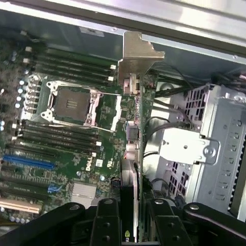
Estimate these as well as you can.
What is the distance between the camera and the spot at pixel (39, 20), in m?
0.227 m

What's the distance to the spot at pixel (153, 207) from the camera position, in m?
0.100 m

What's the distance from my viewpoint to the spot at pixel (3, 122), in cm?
35.0 cm

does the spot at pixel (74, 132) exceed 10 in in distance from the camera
yes

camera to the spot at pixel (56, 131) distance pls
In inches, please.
14.2 in

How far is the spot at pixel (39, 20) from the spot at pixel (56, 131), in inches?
7.4 in

